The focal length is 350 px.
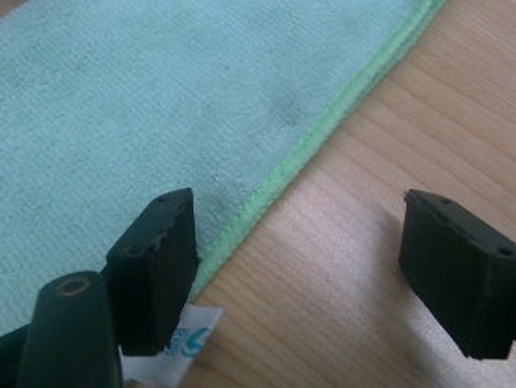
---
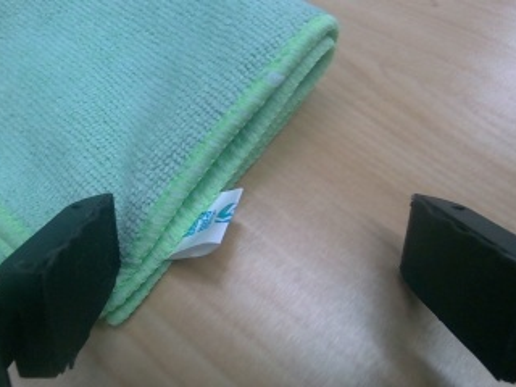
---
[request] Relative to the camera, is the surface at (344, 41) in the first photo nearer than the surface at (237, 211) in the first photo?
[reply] No
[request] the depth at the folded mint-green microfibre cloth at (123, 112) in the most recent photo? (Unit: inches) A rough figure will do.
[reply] Looks like 4 inches.
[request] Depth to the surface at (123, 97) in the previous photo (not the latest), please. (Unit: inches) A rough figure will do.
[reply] 5 inches from the camera.
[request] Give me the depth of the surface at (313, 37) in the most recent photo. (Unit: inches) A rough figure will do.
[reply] 4 inches from the camera.
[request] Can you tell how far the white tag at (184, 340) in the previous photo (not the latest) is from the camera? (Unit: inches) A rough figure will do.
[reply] Looks like 4 inches.
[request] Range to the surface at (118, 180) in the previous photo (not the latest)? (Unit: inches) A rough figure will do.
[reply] I'd estimate 4 inches.
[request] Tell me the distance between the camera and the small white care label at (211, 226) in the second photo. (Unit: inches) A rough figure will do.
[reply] Looks like 3 inches.
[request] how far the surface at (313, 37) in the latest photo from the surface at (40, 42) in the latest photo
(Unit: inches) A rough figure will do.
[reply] Roughly 3 inches in a straight line.
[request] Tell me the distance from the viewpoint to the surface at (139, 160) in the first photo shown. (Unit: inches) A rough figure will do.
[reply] The camera is 4 inches from the surface at (139, 160) in the first photo shown.
